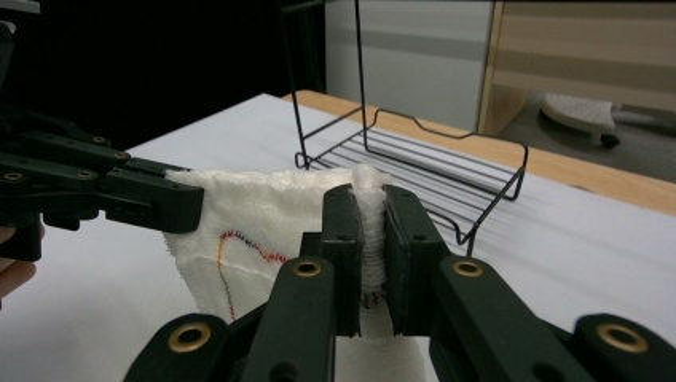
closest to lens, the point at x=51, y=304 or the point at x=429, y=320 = point at x=429, y=320
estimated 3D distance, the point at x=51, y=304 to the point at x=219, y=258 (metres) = 0.248
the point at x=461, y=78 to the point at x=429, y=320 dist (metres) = 1.512
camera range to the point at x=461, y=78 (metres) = 1.419
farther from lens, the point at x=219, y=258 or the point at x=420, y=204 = point at x=219, y=258
